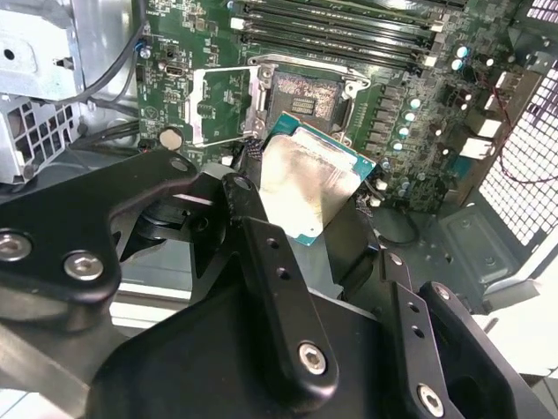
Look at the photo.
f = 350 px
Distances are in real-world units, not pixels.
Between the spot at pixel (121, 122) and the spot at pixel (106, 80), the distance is 9.6 centimeters.
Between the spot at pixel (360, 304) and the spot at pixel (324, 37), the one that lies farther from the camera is the spot at pixel (324, 37).
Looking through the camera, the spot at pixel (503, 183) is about 27.7 centimeters away.
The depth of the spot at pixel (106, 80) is 24.1 centimeters.
